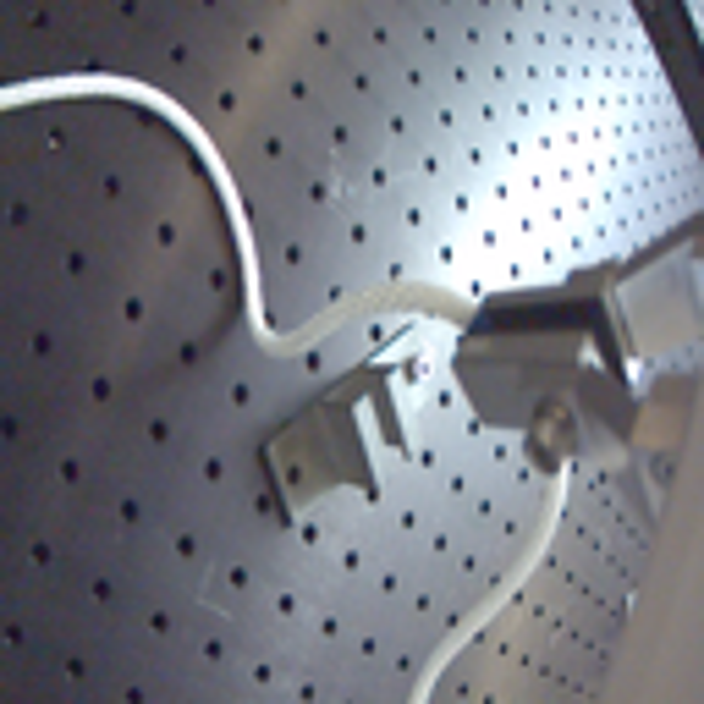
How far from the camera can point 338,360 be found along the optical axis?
247 mm

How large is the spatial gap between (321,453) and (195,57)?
131 mm

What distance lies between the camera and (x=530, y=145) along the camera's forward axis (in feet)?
1.086

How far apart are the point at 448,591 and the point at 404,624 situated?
3.1 centimetres

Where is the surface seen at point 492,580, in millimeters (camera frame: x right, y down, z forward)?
(75, 93, 306)

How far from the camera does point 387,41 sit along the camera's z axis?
0.871 ft

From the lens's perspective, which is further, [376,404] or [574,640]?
[574,640]

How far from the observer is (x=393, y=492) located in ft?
0.870

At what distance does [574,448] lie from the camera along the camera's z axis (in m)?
0.103

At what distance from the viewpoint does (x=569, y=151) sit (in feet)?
1.173

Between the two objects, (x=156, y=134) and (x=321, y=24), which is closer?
(x=156, y=134)

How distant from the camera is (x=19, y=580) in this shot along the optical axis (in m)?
0.169

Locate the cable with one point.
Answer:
[244,233]

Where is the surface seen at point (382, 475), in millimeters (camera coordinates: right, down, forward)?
(10, 35, 225)

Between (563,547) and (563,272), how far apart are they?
13.3cm

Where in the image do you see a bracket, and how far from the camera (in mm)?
(354, 437), 223 mm

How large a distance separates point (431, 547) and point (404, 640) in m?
0.038

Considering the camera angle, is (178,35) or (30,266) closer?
(30,266)

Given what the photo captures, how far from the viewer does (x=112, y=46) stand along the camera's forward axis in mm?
189
